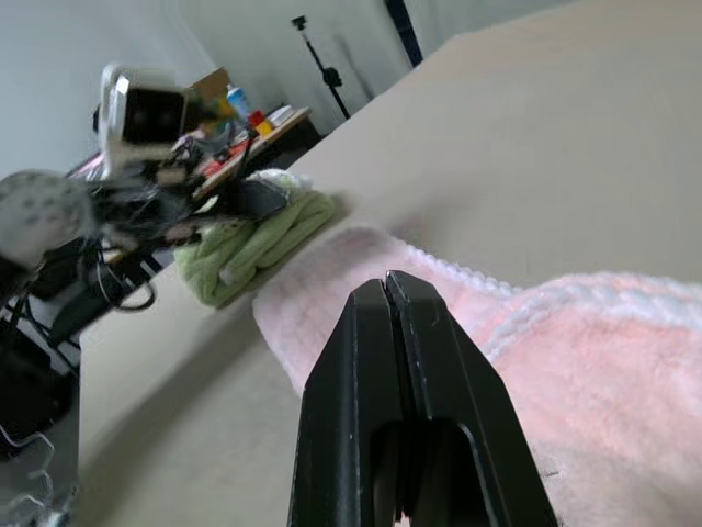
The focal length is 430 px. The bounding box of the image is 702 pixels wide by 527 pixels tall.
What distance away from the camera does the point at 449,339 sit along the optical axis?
0.070 m

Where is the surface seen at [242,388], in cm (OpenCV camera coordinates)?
(-6.9, 8.3, 28.2)

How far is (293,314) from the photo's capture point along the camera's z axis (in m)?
0.295

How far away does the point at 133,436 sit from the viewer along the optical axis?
307 mm

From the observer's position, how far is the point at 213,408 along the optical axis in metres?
0.283

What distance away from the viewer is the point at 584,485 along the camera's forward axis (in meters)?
0.130

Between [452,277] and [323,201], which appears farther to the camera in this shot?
[323,201]

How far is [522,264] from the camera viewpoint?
231mm

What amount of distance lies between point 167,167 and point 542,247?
0.232 metres

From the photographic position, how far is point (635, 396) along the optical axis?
5.67 inches

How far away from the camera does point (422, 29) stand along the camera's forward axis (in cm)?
111.6

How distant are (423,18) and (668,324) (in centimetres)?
113.2

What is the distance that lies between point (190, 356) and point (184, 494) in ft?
0.449

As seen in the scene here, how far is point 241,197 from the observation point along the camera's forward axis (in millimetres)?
301

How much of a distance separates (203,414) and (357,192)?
0.251 meters

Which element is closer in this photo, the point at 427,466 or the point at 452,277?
the point at 427,466

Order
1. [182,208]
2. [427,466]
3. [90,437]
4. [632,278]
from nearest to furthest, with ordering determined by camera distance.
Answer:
[427,466], [632,278], [182,208], [90,437]

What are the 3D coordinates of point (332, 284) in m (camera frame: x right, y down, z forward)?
(-0.011, 0.017, 0.300)

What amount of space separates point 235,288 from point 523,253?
265 mm

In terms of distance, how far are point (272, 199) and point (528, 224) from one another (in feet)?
0.523

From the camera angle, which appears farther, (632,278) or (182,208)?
(182,208)

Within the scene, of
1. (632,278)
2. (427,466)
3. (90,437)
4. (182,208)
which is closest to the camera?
(427,466)

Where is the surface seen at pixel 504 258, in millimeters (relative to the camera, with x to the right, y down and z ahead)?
(86, -1, 243)
